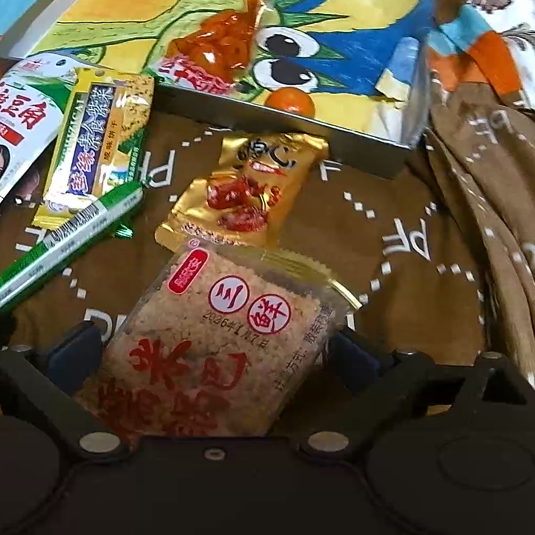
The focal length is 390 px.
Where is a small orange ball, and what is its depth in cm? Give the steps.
Pixel: (291, 101)
Opposite edges: (270, 94), (314, 106)
Apparent size = sqrt((314 - 270)^2 + (106 - 94)^2) = 46 px
True size ≈ 2.9 cm
Distance from the camera = focal length * true size / apparent size = 390 * 2.9 / 46 = 24.6 cm
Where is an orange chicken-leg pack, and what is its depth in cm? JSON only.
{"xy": [221, 34], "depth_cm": 26.2}
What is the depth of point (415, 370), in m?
0.078
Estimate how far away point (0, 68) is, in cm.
28.9
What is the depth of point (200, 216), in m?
0.202
